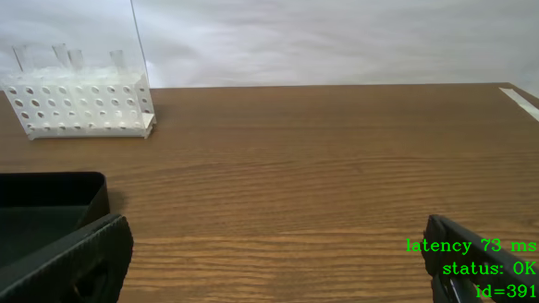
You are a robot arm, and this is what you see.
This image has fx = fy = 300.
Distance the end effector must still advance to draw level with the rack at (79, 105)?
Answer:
291 mm from the fingertips.
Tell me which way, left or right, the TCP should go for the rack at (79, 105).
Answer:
From what I can see, left.
